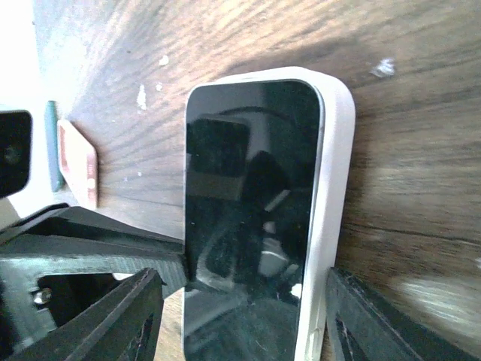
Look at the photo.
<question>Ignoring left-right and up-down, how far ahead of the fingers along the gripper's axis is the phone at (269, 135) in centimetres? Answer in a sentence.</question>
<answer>Along where the gripper points, the separation between its tips and the phone at (269, 135) is 2.3cm.</answer>
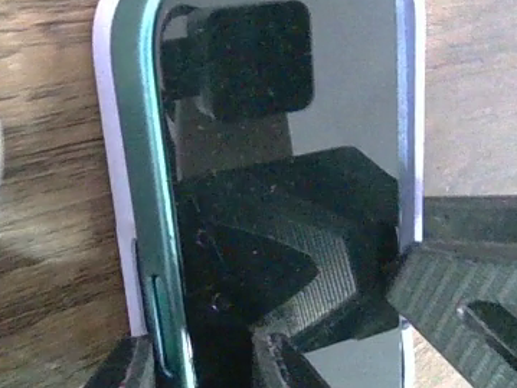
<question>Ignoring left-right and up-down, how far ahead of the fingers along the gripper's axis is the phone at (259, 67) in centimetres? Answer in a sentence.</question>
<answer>Along where the gripper points, the separation between its tips and the phone at (259, 67) is 2.2cm.</answer>
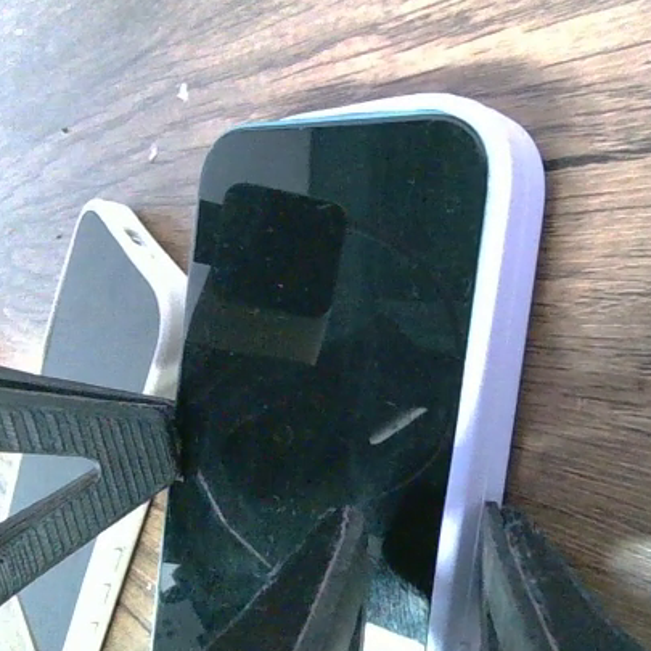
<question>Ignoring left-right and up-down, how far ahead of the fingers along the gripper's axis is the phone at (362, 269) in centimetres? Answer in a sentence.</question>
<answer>Along where the gripper points, the separation between its tips and the phone at (362, 269) is 2.5cm.</answer>
